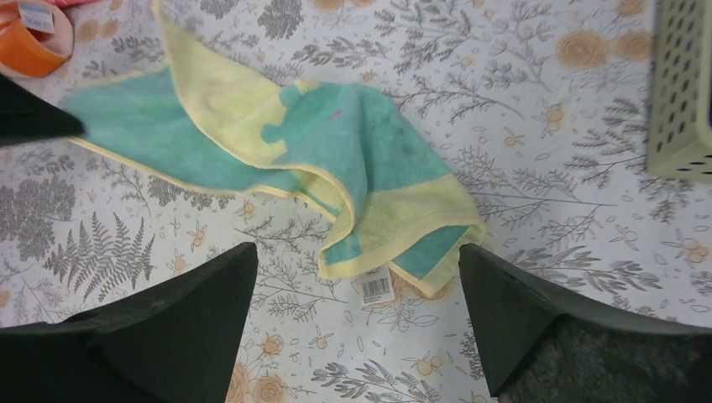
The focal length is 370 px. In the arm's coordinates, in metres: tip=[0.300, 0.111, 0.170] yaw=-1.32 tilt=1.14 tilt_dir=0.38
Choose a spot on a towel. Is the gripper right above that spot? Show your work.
Towel: pixel (312, 140)
Spot straight below the gripper: (413, 272)
Gap right in the image ≈ -0.078 m
Gap up in the image ≈ 0.113 m
Image right, in the arm's axes = (cos(yaw), sin(yaw)) = (cos(-1.32), sin(-1.32)) = (0.248, -0.969)
Image up, in the arm's axes = (-sin(yaw), cos(yaw)) = (0.969, 0.248)
Move = gap right × image right + gap up × image up = -0.078 × (0.248, -0.969) + 0.113 × (0.969, 0.248) = (0.090, 0.104) m
New position = tip + move = (0.300, 0.111) + (0.090, 0.104) = (0.390, 0.215) m
Length of the move = √(0.090² + 0.104²) = 0.138 m
Lined up (within 0.02 m)? 0.138 ≥ 0.02, so no
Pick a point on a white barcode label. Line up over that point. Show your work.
White barcode label: pixel (377, 285)
Spot straight below the gripper: (413, 272)
Gap right in the image ≈ -0.033 m
Gap up in the image ≈ -0.010 m
Image right, in the arm's axes = (cos(yaw), sin(yaw)) = (cos(-1.32), sin(-1.32)) = (0.248, -0.969)
Image up, in the arm's axes = (-sin(yaw), cos(yaw)) = (0.969, 0.248)
Move = gap right × image right + gap up × image up = -0.033 × (0.248, -0.969) + (-0.010) × (0.969, 0.248) = (-0.018, 0.029) m
New position = tip + move = (0.300, 0.111) + (-0.018, 0.029) = (0.282, 0.140) m
Length of the move = √((-0.018)² + 0.029²) = 0.034 m
Already lined up (within 0.02 m)? 0.034 ≥ 0.02, so no
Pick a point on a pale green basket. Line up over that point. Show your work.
Pale green basket: pixel (681, 132)
Spot straight below the gripper: (413, 272)
Gap right in the image ≈ 0.181 m
Gap up in the image ≈ 0.082 m
Image right, in the arm's axes = (cos(yaw), sin(yaw)) = (cos(-1.32), sin(-1.32)) = (0.248, -0.969)
Image up, in the arm's axes = (-sin(yaw), cos(yaw)) = (0.969, 0.248)
Move = gap right × image right + gap up × image up = 0.181 × (0.248, -0.969) + 0.082 × (0.969, 0.248) = (0.124, -0.155) m
New position = tip + move = (0.300, 0.111) + (0.124, -0.155) = (0.424, -0.044) m
Length of the move = √(0.124² + (-0.155)²) = 0.198 m
Already lined up (within 0.02 m)? 0.198 ≥ 0.02, so no
